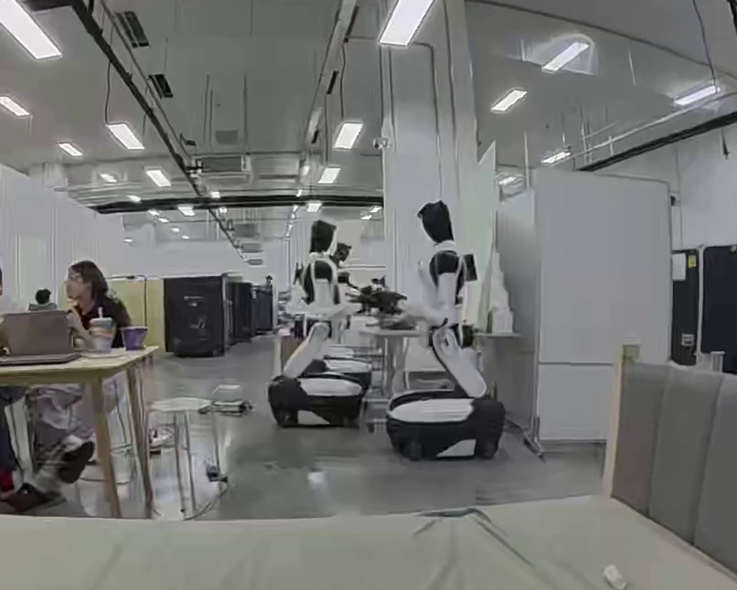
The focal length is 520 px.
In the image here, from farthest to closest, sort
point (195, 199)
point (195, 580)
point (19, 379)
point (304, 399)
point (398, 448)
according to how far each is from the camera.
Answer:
point (195, 199), point (304, 399), point (398, 448), point (19, 379), point (195, 580)

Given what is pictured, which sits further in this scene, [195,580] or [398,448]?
[398,448]

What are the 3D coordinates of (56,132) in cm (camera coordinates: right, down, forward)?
(-482.0, -278.6, 709.9)

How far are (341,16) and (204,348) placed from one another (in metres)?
5.128

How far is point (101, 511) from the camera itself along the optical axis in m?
2.079

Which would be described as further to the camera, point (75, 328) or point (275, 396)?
point (275, 396)

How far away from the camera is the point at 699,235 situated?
6.790 m

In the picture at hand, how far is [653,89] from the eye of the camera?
24.214 ft

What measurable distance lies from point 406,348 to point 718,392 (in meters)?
3.188

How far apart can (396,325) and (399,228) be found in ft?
8.131

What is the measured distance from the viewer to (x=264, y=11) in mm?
6399

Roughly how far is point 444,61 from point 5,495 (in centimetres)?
630.8

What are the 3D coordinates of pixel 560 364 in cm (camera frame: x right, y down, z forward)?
(121.3, 40.4, 313.9)

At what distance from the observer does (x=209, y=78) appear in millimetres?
7705

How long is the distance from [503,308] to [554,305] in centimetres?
56.3

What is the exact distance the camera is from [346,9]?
17.026 ft

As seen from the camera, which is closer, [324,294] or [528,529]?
[528,529]

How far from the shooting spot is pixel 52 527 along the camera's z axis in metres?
0.901

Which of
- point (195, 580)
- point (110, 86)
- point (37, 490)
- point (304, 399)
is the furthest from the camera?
point (110, 86)

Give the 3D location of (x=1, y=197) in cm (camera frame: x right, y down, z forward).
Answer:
(-486.2, -152.8, 583.2)

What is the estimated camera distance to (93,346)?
2061mm

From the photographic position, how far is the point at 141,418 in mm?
2302

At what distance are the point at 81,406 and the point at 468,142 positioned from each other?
523.0 cm
